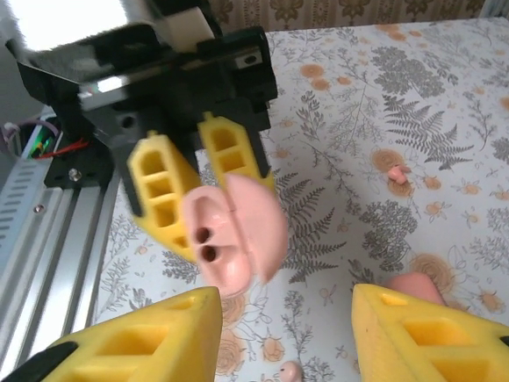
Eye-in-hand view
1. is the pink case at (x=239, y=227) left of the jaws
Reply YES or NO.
YES
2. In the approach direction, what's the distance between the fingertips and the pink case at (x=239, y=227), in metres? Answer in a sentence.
Depth-wise, along the approach, the pink case at (x=239, y=227) lies in front of the fingers by 0.050 metres.
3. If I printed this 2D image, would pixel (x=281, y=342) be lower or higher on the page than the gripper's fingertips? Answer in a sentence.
Pixel (x=281, y=342) is lower in the 2D image.
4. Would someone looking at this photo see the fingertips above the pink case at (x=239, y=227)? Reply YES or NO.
NO.
